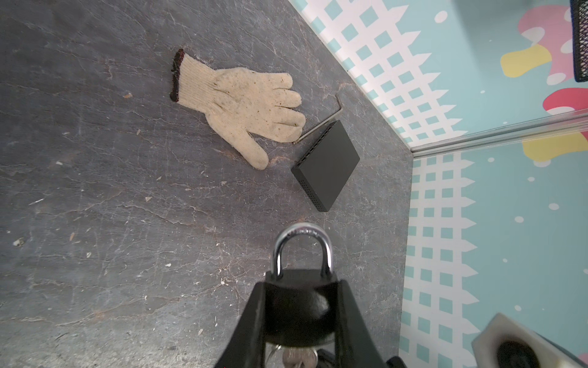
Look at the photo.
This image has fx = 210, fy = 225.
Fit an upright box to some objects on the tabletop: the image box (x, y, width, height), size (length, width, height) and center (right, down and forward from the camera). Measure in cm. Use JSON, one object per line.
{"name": "white work glove", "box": [170, 49, 135, 121], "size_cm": [20.9, 14.9, 1.6], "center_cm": [-6.7, -9.9, 32.2]}

